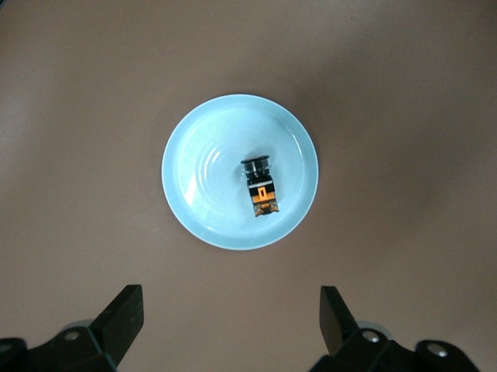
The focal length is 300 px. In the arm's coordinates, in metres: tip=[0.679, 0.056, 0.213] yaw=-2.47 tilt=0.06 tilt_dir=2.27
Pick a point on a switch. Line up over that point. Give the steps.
Switch: at (259, 186)
Where the gripper would land: (242, 213)
Error right in the picture ≈ 0.021 m
Error up in the picture ≈ 0.038 m
Picture right, in the arm's axes = (cos(yaw), sin(yaw)) = (cos(-2.47), sin(-2.47)) = (-0.783, -0.622)
Picture up, in the arm's axes = (-sin(yaw), cos(yaw)) = (0.622, -0.783)
Move = error right * picture right + error up * picture up = 0.021 * (-0.783, -0.622) + 0.038 * (0.622, -0.783) = (0.007, -0.043) m
New position = tip + move = (0.679, 0.056) + (0.007, -0.043) = (0.686, 0.013) m
Length of the move = sqrt(0.007^2 + (-0.043)^2) = 0.044 m
Already lined up (within 0.02 m)? 0.044 >= 0.02, so no
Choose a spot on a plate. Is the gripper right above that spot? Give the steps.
Plate: at (194, 194)
Where the gripper would land: (242, 213)
Error right in the picture ≈ -0.058 m
Error up in the picture ≈ 0.026 m
Picture right, in the arm's axes = (cos(yaw), sin(yaw)) = (cos(-2.47), sin(-2.47)) = (-0.783, -0.622)
Picture up, in the arm's axes = (-sin(yaw), cos(yaw)) = (0.622, -0.783)
Move = error right * picture right + error up * picture up = -0.058 * (-0.783, -0.622) + 0.026 * (0.622, -0.783) = (0.062, 0.016) m
New position = tip + move = (0.679, 0.056) + (0.062, 0.016) = (0.741, 0.072) m
Length of the move = sqrt(0.062^2 + 0.016^2) = 0.064 m
Lined up (within 0.02 m)? 0.064 >= 0.02, so no
